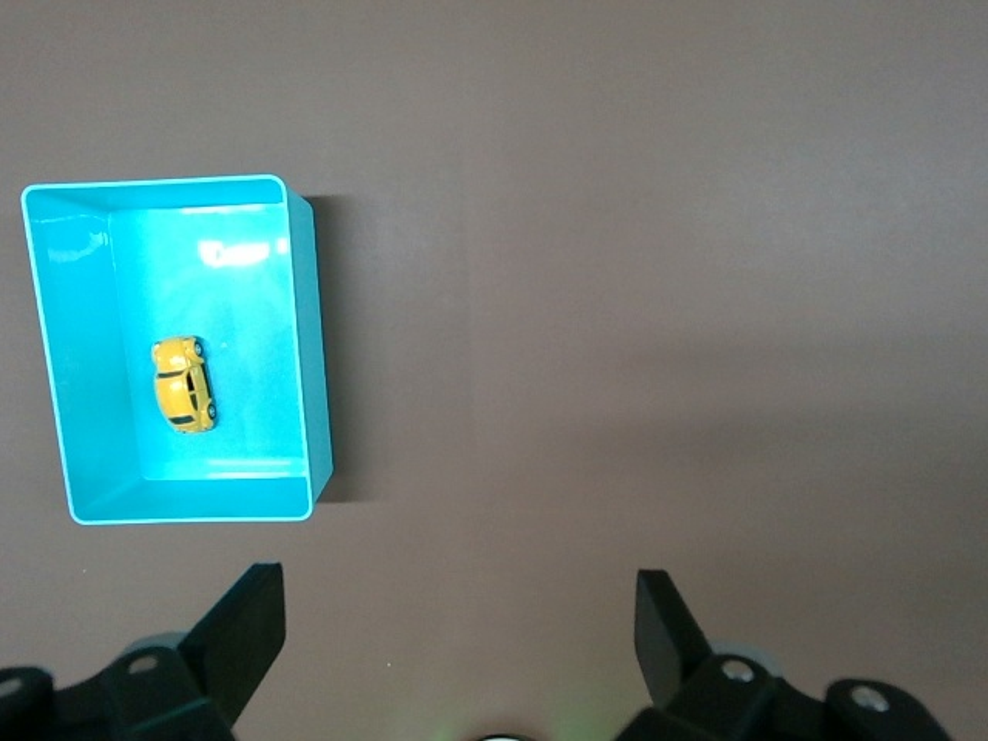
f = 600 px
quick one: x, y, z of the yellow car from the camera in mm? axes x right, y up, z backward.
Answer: (-330, -30, -630)
